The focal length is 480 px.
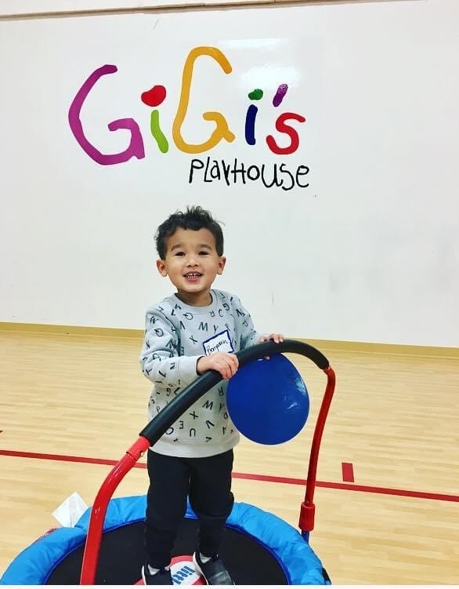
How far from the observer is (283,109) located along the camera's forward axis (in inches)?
161

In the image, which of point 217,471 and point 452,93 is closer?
point 217,471

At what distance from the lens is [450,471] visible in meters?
2.23

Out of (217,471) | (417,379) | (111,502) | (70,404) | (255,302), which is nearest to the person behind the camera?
(217,471)

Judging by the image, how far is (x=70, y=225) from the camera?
4605 mm

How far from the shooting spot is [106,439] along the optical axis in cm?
249

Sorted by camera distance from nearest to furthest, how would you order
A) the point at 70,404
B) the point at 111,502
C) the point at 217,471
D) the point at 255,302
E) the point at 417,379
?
the point at 217,471, the point at 111,502, the point at 70,404, the point at 417,379, the point at 255,302

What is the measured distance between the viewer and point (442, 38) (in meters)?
3.85

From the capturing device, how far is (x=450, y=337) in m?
4.14

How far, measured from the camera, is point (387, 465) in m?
2.27

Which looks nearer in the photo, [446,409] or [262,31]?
[446,409]

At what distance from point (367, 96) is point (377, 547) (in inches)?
138

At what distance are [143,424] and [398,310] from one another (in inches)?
99.4

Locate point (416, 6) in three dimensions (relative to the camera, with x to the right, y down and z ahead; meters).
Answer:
(1.50, -2.31, 3.85)

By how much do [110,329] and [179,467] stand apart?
3591mm

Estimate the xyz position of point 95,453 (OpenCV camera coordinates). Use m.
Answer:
(-0.65, 0.77, 2.33)

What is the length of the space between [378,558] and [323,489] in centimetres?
44

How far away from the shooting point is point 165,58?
421 cm

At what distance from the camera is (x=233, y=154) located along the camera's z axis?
13.9 feet

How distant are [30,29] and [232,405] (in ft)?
15.2

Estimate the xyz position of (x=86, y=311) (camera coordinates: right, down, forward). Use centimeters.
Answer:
(-140, 17, 469)

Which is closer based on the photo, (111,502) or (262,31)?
(111,502)

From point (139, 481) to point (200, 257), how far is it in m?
1.29
